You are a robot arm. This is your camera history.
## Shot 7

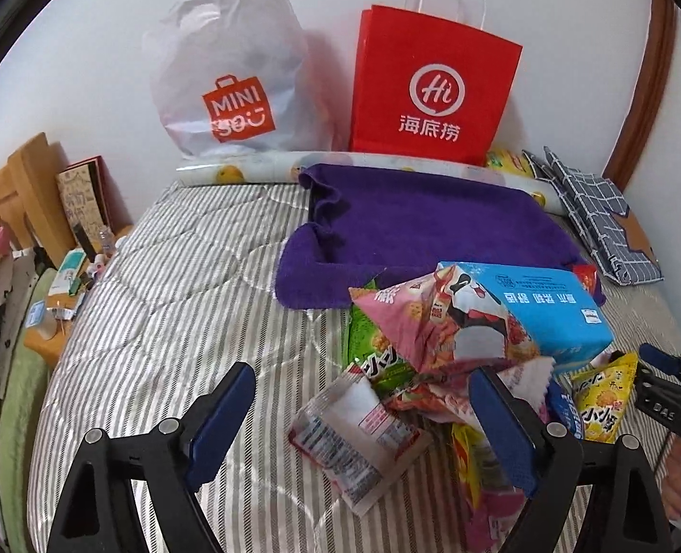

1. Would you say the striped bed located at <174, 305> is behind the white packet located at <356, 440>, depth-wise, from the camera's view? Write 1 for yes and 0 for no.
1
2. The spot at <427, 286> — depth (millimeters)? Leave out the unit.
146
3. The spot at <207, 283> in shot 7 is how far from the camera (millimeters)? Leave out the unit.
254
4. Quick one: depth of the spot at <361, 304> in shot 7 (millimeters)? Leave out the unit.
159
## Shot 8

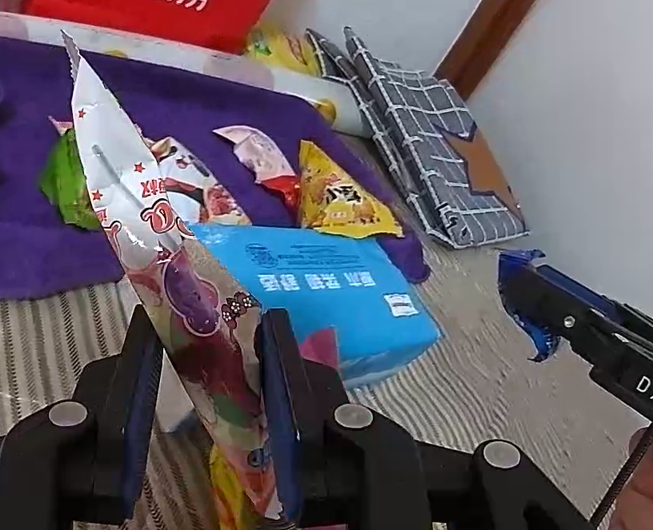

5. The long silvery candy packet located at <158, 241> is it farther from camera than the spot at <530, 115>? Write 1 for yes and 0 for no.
0
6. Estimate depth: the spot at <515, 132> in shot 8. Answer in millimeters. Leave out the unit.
766
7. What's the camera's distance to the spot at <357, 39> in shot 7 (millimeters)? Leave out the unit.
373
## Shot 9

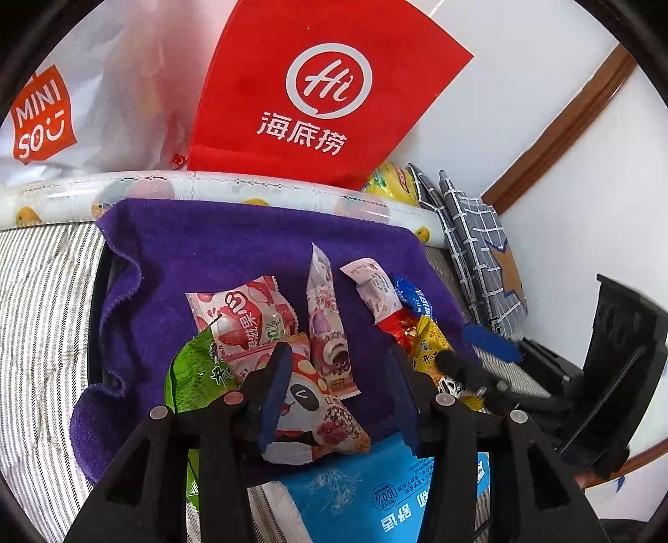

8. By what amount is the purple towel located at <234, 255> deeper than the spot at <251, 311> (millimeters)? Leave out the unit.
40
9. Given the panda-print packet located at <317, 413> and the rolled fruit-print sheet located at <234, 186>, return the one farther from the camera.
rolled fruit-print sheet
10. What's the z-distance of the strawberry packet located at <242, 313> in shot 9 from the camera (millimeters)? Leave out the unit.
165
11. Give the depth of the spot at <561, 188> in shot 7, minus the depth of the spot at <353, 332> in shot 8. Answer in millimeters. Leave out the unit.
168
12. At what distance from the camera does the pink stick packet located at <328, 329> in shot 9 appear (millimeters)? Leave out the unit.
187
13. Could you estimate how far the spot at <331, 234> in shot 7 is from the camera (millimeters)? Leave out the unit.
274
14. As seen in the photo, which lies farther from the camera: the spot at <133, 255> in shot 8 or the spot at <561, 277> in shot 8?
spot at <561, 277> in shot 8
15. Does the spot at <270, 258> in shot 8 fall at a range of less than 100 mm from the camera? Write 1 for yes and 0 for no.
0
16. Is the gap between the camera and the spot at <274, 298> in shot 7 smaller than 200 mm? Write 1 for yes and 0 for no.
0
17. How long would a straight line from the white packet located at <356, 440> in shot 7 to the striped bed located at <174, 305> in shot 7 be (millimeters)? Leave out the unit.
191
